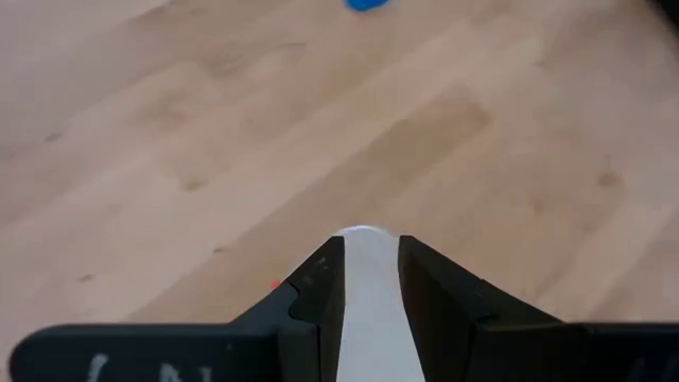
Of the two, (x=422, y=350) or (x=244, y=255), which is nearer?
(x=422, y=350)

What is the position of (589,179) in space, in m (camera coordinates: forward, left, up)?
(0.330, -0.239, 0.014)

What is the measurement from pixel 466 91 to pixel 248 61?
7.74 inches

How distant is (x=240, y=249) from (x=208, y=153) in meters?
0.077

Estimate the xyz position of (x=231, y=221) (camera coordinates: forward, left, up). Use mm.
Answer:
(253, 81, -20)

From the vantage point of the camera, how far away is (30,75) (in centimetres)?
24.3

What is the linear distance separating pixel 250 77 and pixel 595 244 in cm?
34.3

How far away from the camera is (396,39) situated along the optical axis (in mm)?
314

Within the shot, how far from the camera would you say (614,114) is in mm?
354

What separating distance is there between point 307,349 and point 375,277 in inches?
8.83

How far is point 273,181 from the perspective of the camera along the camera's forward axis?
0.266 meters

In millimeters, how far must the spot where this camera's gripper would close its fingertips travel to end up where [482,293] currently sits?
46

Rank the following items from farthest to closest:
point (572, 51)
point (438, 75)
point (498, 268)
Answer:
1. point (572, 51)
2. point (438, 75)
3. point (498, 268)

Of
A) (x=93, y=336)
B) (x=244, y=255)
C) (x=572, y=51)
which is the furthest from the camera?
(x=572, y=51)

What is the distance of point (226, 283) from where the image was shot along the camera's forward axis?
9.61 inches

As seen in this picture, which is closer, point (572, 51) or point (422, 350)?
point (422, 350)

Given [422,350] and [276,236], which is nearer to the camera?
[422,350]

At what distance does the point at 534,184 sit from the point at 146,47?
0.349 m

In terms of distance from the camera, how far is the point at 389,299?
0.267 meters

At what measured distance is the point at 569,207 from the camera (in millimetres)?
319

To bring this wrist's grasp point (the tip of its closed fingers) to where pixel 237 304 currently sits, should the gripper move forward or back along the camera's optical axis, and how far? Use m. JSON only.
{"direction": "forward", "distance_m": 0.133}

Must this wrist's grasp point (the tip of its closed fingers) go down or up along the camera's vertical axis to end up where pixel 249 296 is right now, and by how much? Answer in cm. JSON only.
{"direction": "down", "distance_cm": 5.4}

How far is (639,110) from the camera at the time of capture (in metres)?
0.362

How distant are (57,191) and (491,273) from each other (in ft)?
1.092

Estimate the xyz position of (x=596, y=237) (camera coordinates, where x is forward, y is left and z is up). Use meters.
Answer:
(0.319, -0.238, -0.040)

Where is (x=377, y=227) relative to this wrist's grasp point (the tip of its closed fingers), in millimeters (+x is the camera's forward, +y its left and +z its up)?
(166, -18, -8)

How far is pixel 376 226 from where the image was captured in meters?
0.276
